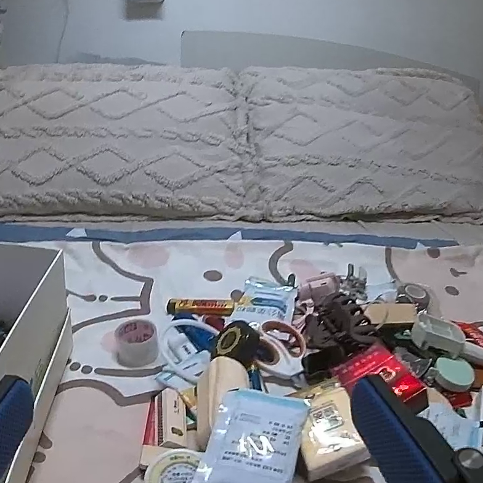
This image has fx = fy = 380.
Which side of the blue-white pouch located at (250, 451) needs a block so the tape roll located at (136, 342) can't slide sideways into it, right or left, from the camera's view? left
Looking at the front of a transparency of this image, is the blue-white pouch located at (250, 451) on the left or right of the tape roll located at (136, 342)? right
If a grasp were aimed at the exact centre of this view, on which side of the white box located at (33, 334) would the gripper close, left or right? right
